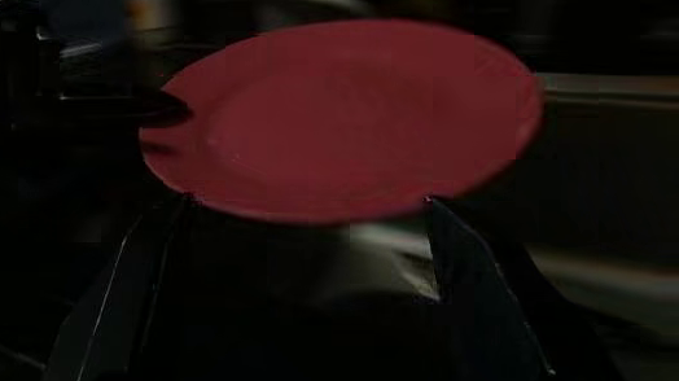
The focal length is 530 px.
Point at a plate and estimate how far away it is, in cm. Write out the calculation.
Location: (351, 119)
Endpoints: (139, 140), (543, 104)
Span in pixels = √((543 − 139)² + (140 − 104)²) = 406 px
Physical span ≈ 20.6 cm
Distance from the camera = focal length × physical span ÷ span in pixels = 530 × 20.6 ÷ 406 = 26.9 cm
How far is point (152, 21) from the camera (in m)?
0.776
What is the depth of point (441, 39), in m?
0.328
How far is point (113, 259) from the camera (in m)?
0.082
